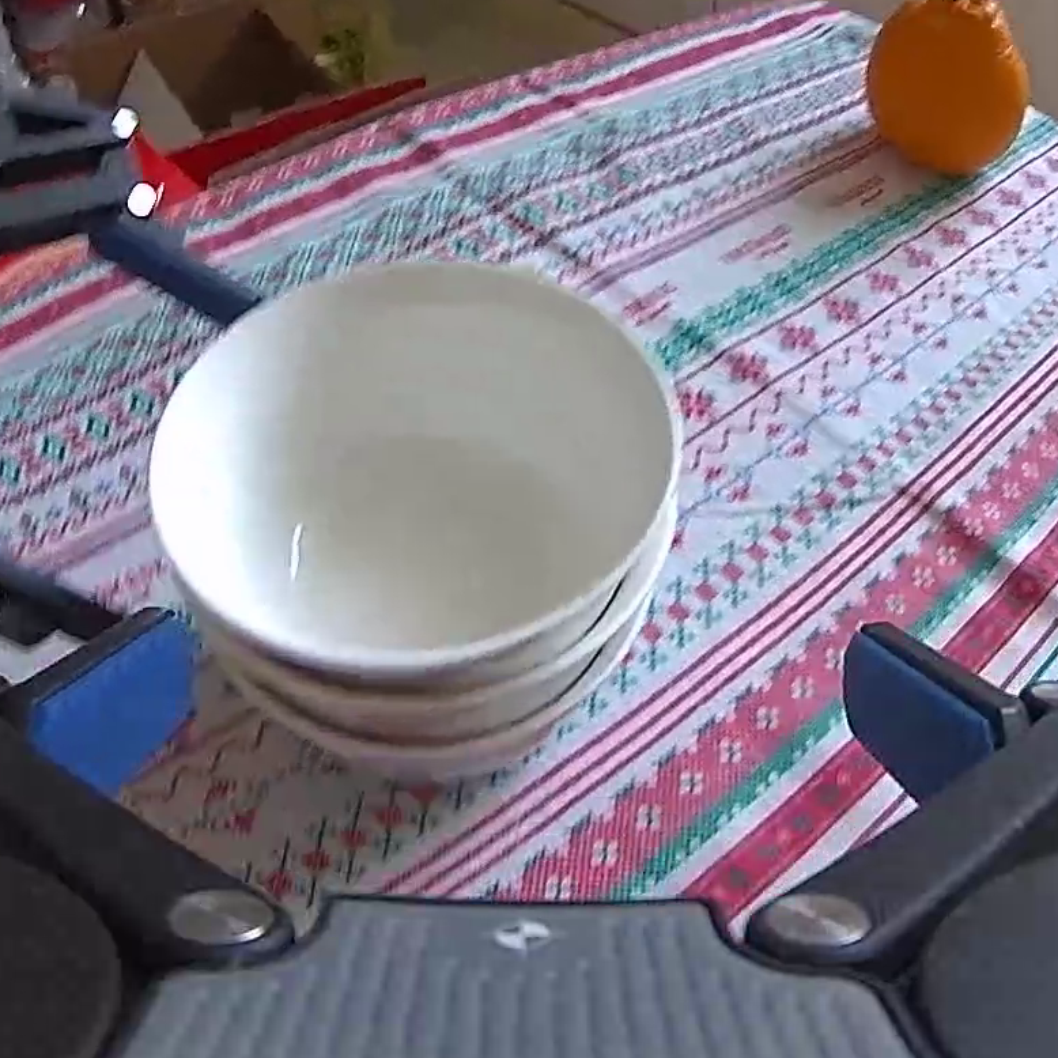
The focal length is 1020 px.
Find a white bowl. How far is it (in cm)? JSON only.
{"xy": [416, 467], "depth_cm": 25.6}
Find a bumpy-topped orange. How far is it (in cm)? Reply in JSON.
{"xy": [945, 74], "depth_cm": 42.1}
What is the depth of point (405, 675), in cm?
17.3
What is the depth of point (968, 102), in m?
0.422
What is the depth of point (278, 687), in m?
0.188
